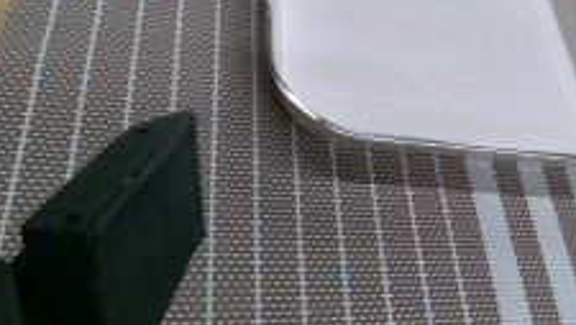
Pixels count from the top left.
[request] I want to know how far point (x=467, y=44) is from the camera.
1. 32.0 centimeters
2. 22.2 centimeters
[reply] 2
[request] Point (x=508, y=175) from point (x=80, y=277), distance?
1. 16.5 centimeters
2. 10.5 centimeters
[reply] 1
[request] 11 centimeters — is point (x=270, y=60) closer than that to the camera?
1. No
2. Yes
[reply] 1
